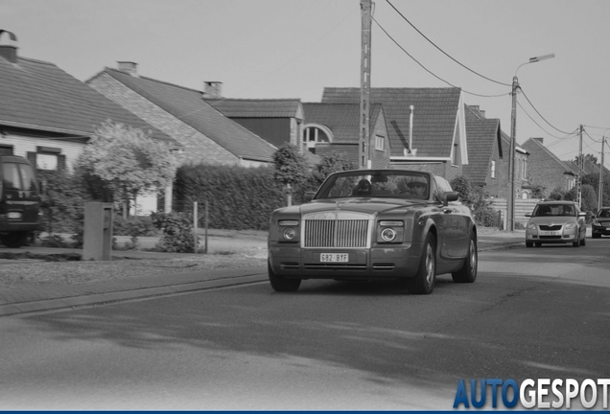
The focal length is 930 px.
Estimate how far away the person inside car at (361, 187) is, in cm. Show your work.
Endpoints: (353, 189), (371, 189)
Real size ≈ 25.9 cm
Size in pixels = 371 - 353 = 18 px
Distance from the camera = focal length × real size / size in pixels = 930 × 25.9 / 18 = 1338.2 cm
